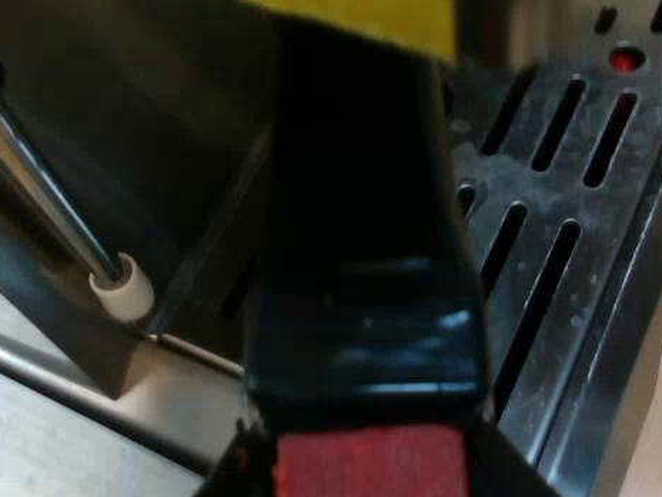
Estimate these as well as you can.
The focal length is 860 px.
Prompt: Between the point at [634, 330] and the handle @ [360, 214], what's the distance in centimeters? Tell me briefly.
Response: Around 15.8 cm.

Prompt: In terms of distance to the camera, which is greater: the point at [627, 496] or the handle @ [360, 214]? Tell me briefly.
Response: Probably the point at [627, 496].

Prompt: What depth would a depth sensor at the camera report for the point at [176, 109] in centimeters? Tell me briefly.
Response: Approximately 22.4 cm.

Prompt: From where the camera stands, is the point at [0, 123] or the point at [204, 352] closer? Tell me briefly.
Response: The point at [0, 123].

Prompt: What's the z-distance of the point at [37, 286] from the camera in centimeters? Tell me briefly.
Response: Its depth is about 20.4 cm.

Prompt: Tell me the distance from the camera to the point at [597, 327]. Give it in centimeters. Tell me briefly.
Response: About 23.3 cm.

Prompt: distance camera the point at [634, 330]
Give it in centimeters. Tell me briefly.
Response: About 23.4 cm from the camera.

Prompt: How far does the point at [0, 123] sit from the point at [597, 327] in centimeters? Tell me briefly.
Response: I get 15.7 cm.

